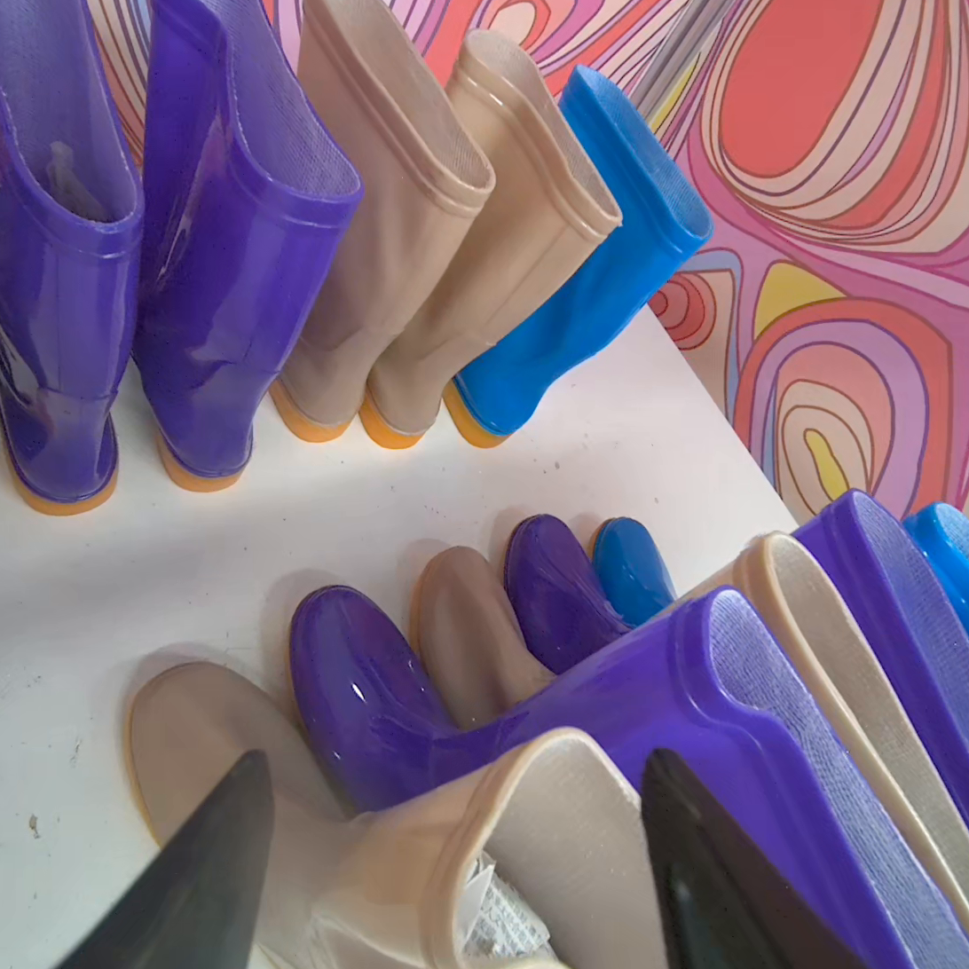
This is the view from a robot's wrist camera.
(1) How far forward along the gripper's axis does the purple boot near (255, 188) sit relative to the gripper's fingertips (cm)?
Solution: about 18.7 cm
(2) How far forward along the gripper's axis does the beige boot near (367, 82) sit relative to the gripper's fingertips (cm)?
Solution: about 28.3 cm
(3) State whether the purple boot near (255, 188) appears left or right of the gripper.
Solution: left
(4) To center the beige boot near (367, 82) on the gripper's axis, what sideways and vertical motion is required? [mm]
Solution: left: 44 mm, up: 107 mm
